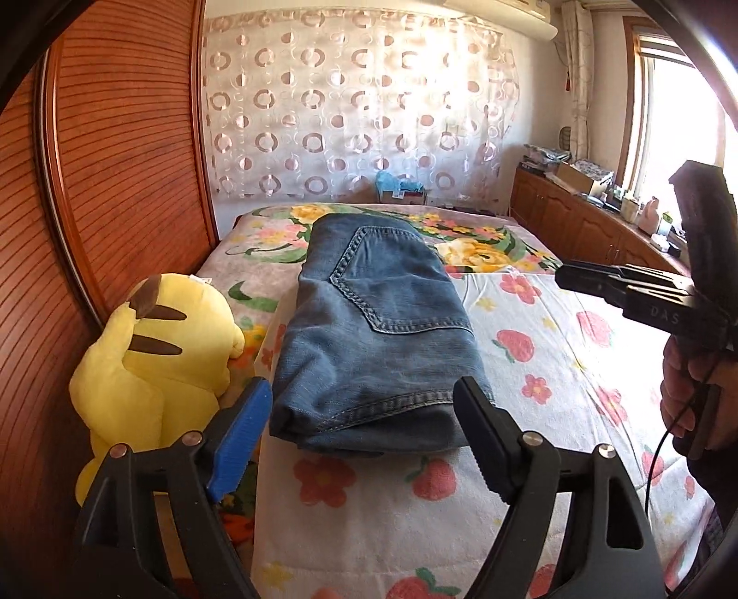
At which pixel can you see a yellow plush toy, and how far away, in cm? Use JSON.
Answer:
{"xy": [156, 349], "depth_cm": 35.3}

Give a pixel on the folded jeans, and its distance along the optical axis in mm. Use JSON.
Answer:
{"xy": [373, 332], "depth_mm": 219}

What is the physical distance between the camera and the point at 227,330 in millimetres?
491

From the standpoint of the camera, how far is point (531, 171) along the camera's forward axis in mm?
1787

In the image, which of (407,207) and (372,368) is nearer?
(372,368)

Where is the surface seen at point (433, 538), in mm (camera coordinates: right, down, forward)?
(47, 149, 137)

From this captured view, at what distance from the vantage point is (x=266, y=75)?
1.36m

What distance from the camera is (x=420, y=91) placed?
1.56 metres

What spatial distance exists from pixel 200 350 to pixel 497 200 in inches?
93.78

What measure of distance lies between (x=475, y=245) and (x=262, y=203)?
158.9 cm

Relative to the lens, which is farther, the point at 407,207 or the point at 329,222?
the point at 407,207

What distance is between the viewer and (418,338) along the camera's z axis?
21.9 centimetres

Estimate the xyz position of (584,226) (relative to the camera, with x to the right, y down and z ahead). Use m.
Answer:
(1.422, -0.533, 1.355)

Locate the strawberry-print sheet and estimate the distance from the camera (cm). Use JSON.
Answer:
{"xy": [369, 515], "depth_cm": 15.3}

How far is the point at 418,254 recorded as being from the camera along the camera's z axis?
1.010ft

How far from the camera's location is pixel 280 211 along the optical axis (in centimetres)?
123.8

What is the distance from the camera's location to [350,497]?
16.3 centimetres

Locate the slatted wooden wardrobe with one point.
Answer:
[115, 161]

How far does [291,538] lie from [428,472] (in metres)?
0.11

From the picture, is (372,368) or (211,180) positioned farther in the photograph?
(211,180)

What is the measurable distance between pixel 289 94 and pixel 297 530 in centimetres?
213.9
